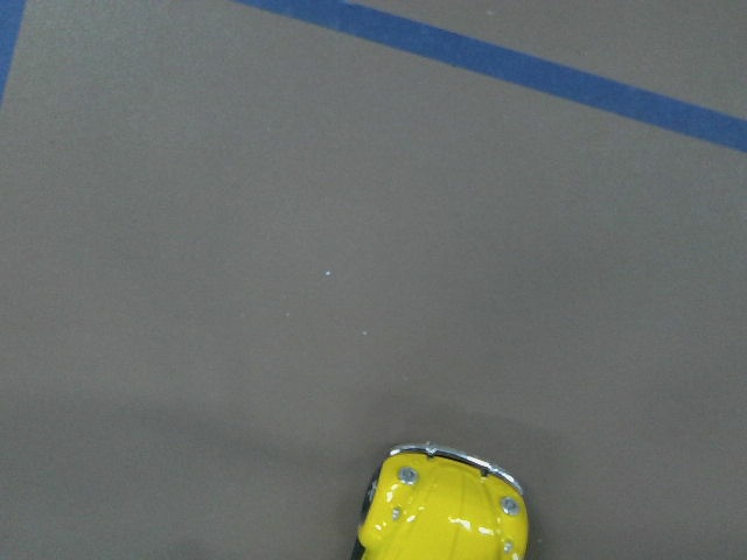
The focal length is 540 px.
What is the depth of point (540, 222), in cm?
17.5
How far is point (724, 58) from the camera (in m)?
0.172
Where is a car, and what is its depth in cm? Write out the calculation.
Location: (439, 502)
Endpoints: (363, 501), (523, 501)
Size in the image = 523 - 363 = 160 px
True size ≈ 4.8 cm
Distance = focal length · true size / size in the image = 540 · 4.8 / 160 = 16.2 cm
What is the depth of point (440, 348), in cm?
17.7
